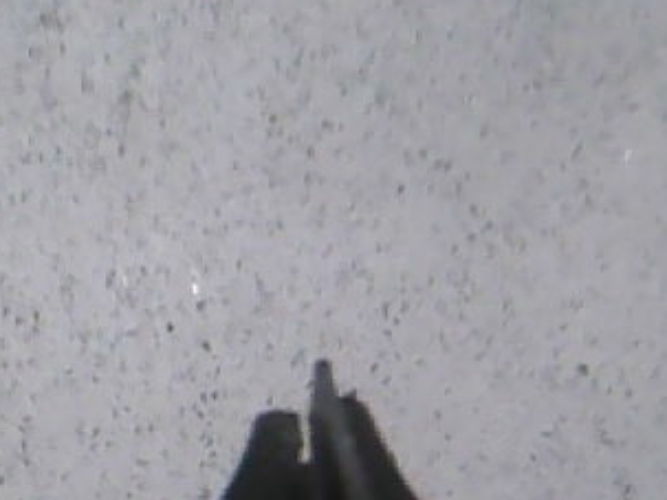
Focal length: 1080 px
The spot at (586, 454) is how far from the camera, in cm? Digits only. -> 26.8
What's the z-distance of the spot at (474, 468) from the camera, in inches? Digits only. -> 10.3
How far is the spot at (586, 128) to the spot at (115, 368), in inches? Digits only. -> 6.0
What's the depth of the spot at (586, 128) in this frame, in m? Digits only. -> 0.316
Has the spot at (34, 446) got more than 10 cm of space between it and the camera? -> yes
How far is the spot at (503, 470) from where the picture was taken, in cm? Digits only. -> 26.3
